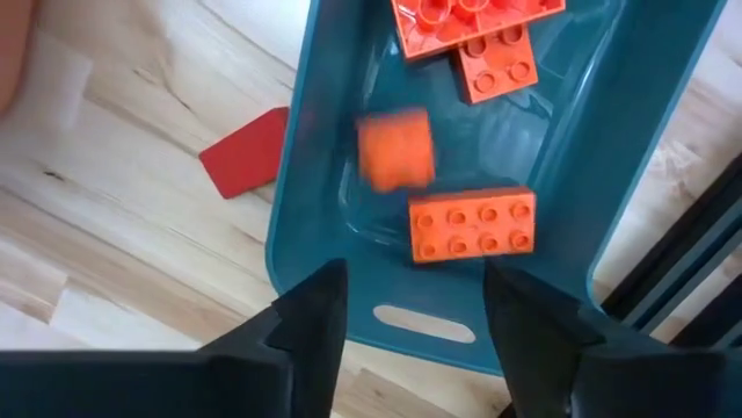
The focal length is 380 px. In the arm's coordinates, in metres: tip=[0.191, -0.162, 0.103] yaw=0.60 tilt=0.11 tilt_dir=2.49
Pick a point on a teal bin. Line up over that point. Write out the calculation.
Teal bin: at (649, 151)
Where the gripper would land: (400, 199)
Gap right in the image ≈ 0.101 m
Gap up in the image ≈ 0.031 m
Image right, in the arm's axes = (cos(yaw), sin(yaw)) = (cos(0.60), sin(0.60)) = (0.825, 0.565)
Image up, in the arm's axes = (-sin(yaw), cos(yaw)) = (-0.565, 0.825)
Move = gap right · image right + gap up · image up = 0.101 · (0.825, 0.565) + 0.031 · (-0.565, 0.825) = (0.066, 0.083) m
Goal = tip + move = (0.191, -0.162) + (0.066, 0.083) = (0.257, -0.079) m
Length of the move = √(0.066² + 0.083²) = 0.106 m
Lined up already (within 0.02 m)? 0.106 ≥ 0.02, so no
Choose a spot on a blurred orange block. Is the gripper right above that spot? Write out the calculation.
Blurred orange block: at (397, 148)
Where the gripper would land: (400, 199)
Gap right in the image ≈ -0.004 m
Gap up in the image ≈ 0.030 m
Image right, in the arm's axes = (cos(yaw), sin(yaw)) = (cos(0.60), sin(0.60)) = (0.825, 0.565)
Image up, in the arm's axes = (-sin(yaw), cos(yaw)) = (-0.565, 0.825)
Move = gap right · image right + gap up · image up = -0.004 · (0.825, 0.565) + 0.030 · (-0.565, 0.825) = (-0.020, 0.022) m
Goal = tip + move = (0.191, -0.162) + (-0.020, 0.022) = (0.171, -0.140) m
Length of the move = √((-0.020)² + 0.022²) = 0.030 m
Lined up (within 0.02 m)? 0.030 ≥ 0.02, so no
